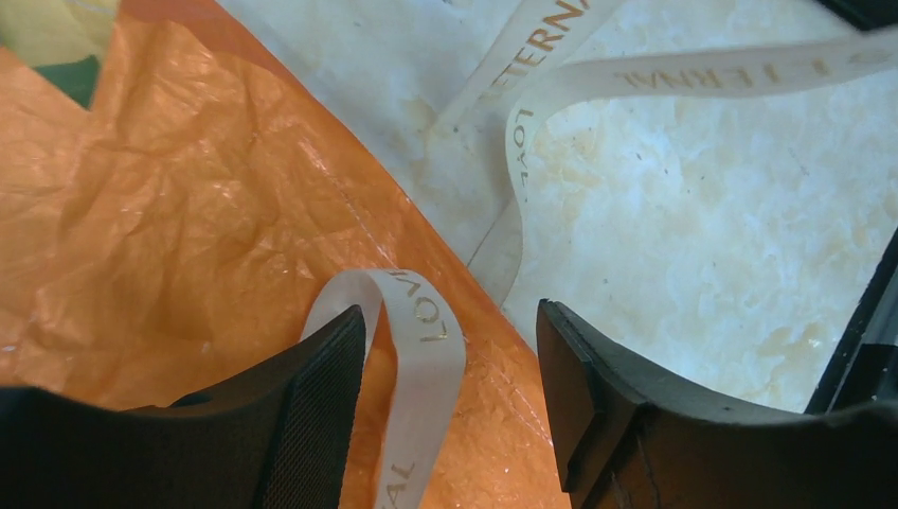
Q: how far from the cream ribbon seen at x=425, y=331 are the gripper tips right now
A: 1.2 centimetres
